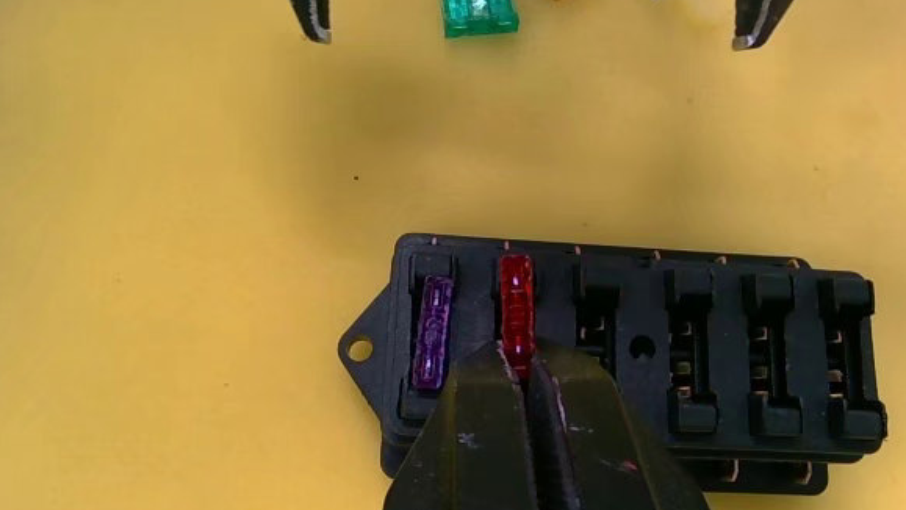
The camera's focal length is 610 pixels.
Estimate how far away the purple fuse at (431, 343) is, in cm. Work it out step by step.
Real span ≈ 2.0 cm
Opposite edges: (425, 389), (440, 278)
Span in pixels = √((440 − 425)² + (389 − 278)²) = 112 px
Distance from the camera = focal length × real span ÷ span in pixels = 610 × 2.0 ÷ 112 = 10.9 cm
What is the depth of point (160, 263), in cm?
12.7
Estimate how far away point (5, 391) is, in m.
0.120
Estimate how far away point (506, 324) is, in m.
0.103
